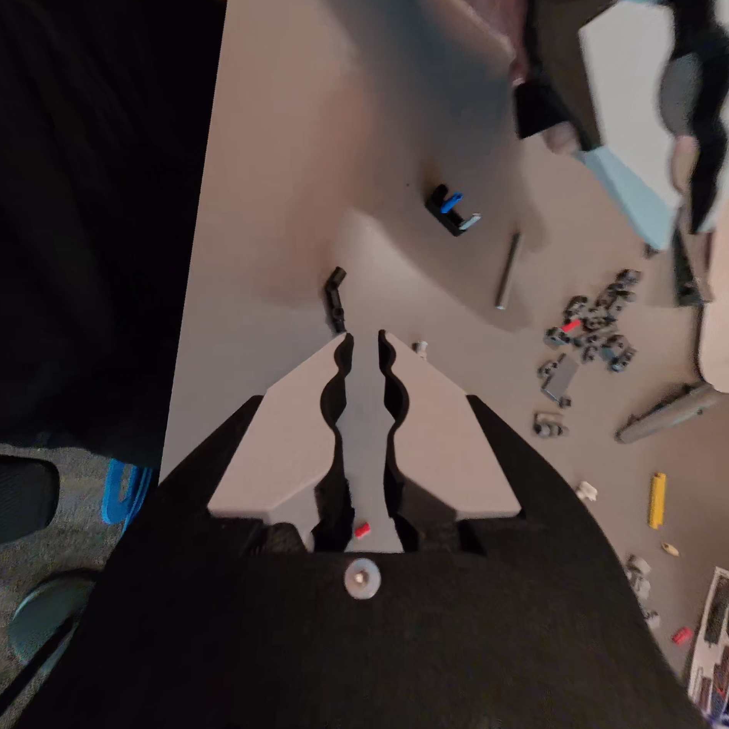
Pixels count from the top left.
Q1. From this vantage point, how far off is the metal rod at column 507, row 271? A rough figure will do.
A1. The depth is 21 centimeters.

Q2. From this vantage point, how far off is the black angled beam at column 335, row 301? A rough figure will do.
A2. The depth is 18 centimeters.

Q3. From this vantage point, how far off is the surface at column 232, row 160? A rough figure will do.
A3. The depth is 17 centimeters.

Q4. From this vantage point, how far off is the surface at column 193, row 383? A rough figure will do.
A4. The depth is 17 centimeters.

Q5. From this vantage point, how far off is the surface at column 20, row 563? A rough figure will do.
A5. The depth is 77 centimeters.

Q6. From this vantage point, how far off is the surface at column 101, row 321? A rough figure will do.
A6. The depth is 20 centimeters.

